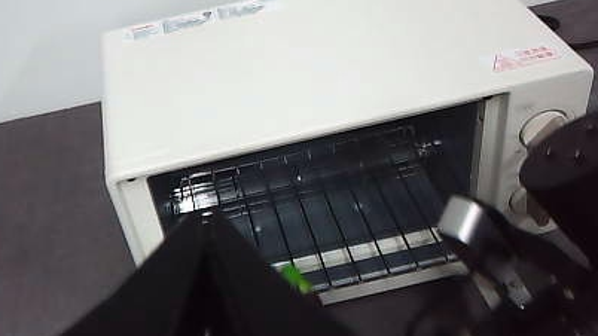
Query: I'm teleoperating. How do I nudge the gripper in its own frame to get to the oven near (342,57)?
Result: Go 11.0 centimetres right, 9.0 centimetres down and 41.6 centimetres forward.
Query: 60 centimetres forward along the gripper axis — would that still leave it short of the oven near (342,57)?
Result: no
